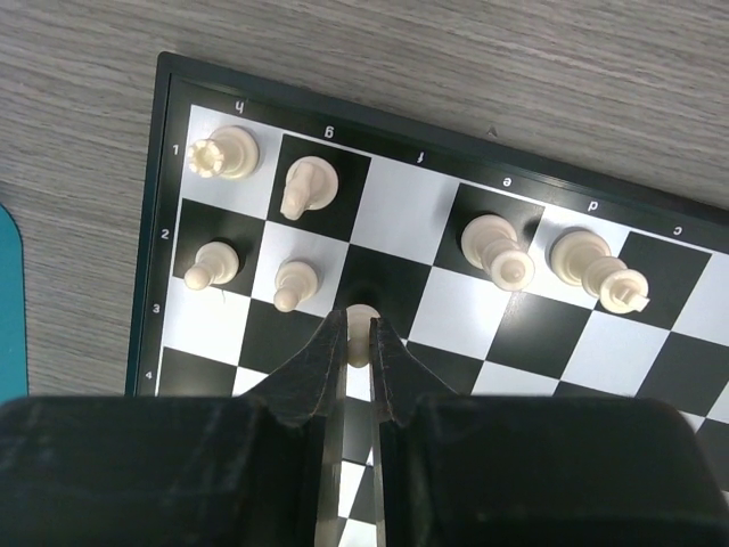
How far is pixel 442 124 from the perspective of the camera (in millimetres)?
164

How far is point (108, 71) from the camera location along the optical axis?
0.16 meters

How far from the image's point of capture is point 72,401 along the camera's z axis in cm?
3.4

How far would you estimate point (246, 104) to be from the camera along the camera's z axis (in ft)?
0.49

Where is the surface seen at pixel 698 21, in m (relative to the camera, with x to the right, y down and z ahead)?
(0.112, -0.085, 0.149)

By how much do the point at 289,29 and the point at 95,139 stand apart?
88 mm

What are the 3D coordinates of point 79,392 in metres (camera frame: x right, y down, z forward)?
(-0.137, 0.057, 0.211)

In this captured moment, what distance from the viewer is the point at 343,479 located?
0.649 ft

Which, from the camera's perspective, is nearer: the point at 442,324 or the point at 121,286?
the point at 442,324

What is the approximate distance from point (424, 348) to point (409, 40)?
0.371 ft

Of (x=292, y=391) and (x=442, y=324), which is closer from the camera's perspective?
(x=292, y=391)

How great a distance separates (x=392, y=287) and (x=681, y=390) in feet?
0.40

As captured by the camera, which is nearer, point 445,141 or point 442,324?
point 445,141

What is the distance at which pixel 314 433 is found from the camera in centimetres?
6.2

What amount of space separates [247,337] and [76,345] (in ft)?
0.29

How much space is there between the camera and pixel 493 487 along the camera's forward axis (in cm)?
3.0

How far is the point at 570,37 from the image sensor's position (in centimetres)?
15.3
